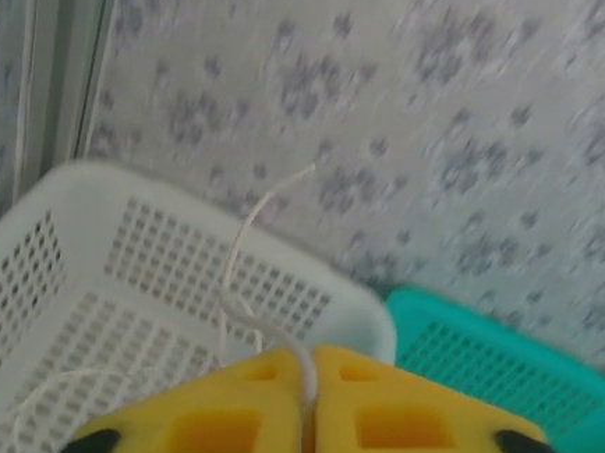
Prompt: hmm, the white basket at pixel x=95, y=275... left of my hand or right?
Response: Left!

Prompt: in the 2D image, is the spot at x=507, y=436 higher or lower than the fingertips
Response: In the 2D image, the spot at x=507, y=436 appears lower than the fingertips.

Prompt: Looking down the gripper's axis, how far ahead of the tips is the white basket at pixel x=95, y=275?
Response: 279 mm along the approach axis.

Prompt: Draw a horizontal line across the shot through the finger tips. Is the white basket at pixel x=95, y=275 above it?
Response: Yes.

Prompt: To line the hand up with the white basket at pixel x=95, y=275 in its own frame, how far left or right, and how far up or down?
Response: You'd move 164 mm left and 186 mm down.

